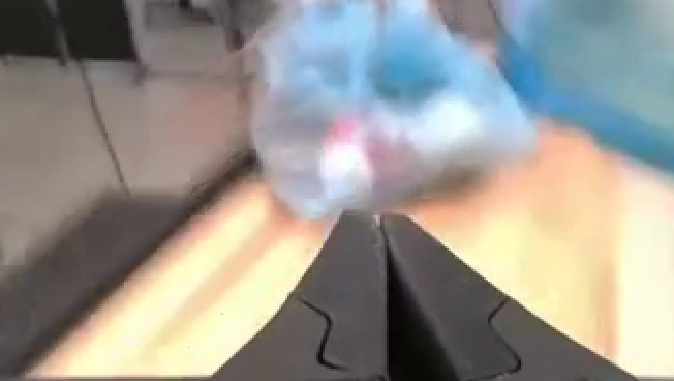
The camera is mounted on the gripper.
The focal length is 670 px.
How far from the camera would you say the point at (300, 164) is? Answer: 22.6 in.
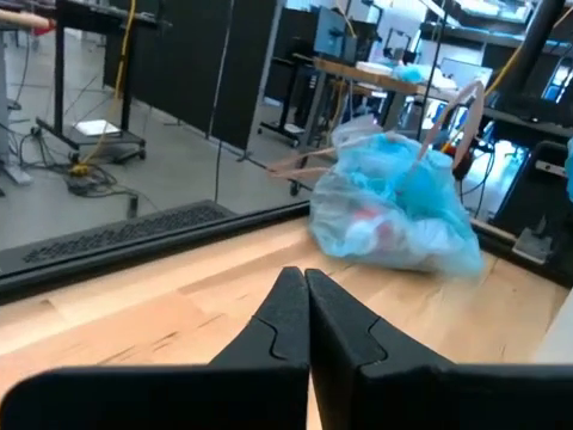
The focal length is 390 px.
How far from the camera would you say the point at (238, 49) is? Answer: 134.5 in.
